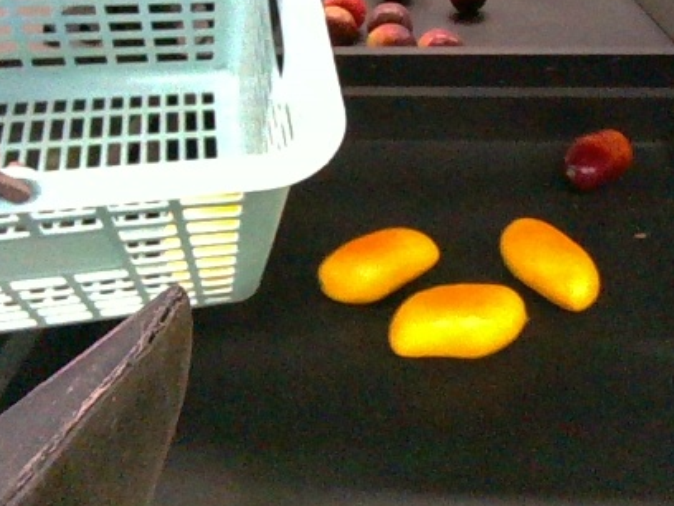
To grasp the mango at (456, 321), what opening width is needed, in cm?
6.4 centimeters.
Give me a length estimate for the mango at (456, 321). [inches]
4.6 inches.
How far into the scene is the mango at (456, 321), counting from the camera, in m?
0.539 meters.
